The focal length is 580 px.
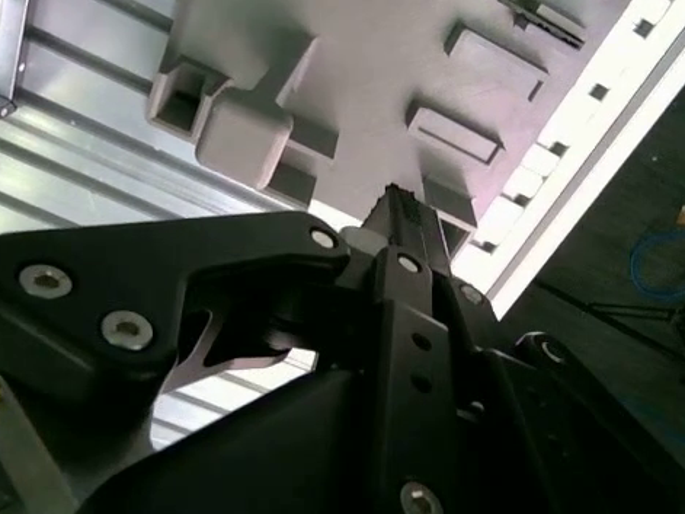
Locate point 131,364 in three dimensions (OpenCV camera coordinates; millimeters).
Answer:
(-26, 13, 72)

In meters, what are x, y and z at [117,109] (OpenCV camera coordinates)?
(-0.138, -0.090, 0.357)

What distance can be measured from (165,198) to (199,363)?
304 millimetres

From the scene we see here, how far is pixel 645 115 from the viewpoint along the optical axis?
0.335 metres

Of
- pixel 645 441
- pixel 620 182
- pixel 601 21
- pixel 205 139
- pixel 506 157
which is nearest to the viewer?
pixel 645 441

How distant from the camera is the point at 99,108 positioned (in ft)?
1.174

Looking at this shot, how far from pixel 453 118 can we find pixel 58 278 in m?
0.286

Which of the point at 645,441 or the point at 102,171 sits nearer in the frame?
the point at 645,441

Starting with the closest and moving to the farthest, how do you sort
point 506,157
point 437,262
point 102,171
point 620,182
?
point 437,262, point 506,157, point 102,171, point 620,182

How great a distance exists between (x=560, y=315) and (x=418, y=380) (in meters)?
1.410

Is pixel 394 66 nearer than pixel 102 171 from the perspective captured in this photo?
Yes

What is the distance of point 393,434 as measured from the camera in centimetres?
7.4

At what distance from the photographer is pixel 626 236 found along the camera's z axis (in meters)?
1.279

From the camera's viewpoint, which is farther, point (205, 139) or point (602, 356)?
point (602, 356)

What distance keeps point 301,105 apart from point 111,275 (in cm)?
27.3

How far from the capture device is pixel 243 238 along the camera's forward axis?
4.21 inches

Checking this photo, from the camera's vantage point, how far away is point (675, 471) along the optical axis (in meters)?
0.097

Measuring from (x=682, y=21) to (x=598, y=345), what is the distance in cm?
126.8

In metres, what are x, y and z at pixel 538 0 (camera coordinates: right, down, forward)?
(0.105, -0.136, 0.302)

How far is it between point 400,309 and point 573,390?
40mm

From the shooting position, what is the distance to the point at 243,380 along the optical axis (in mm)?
471

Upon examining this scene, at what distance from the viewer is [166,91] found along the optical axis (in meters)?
0.312

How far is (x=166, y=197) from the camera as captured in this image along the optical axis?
0.387 meters
